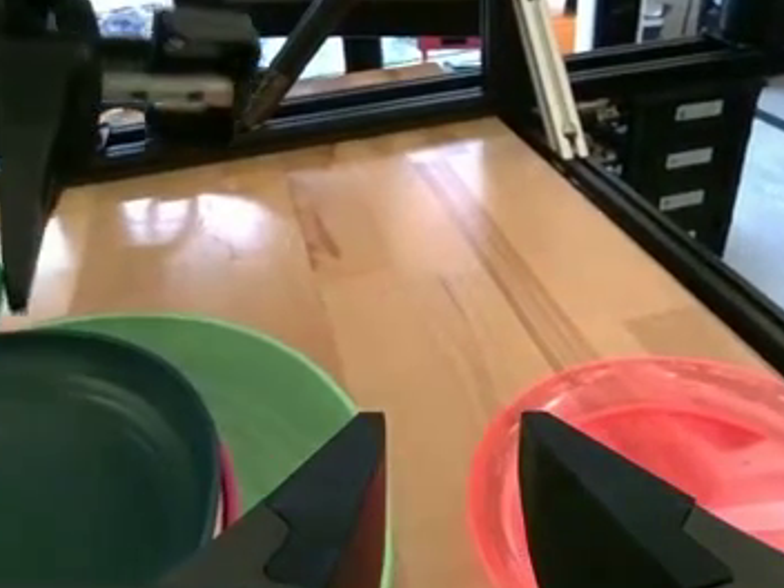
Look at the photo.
gripper advance to level with the pink-red plate seen at (711, 486) (centimetres) ... 13.6
jaw alignment to the pink-red plate seen at (711, 486) (centimetres; positive means left and down) ... (-11.3, +9.8)
